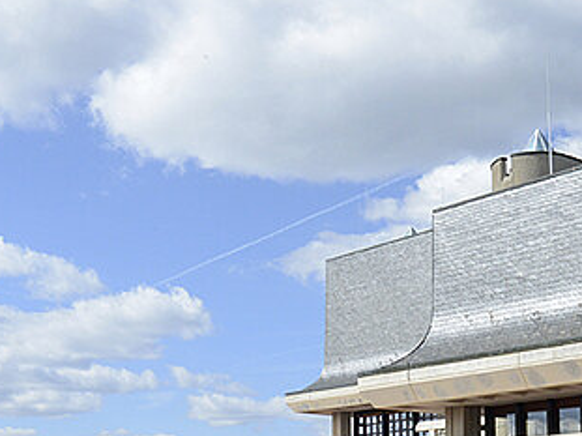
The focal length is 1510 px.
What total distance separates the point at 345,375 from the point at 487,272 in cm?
2647

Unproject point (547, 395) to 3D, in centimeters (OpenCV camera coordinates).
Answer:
(626, 435, 3654)

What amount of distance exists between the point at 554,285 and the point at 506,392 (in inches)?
114

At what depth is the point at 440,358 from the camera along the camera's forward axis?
126ft

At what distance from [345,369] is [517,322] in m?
28.3

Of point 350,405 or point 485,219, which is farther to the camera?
point 350,405

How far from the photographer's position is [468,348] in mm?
38165

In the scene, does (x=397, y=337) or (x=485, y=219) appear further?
(x=397, y=337)

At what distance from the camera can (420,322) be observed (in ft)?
195

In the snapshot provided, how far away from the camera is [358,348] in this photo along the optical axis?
64347 millimetres

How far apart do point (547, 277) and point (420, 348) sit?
16.1ft

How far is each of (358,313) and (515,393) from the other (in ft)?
94.0

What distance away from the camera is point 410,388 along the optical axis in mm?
38880

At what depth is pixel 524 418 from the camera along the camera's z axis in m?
37.8

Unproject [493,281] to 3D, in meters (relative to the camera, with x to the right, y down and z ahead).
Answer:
(5.20, 1.63, 38.66)

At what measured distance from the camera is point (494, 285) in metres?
38.6

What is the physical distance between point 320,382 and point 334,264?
5.33 meters

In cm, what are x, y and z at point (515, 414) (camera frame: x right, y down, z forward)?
(570, 500, 3803)

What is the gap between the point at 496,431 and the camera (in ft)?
127

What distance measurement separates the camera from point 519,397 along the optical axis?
3705cm
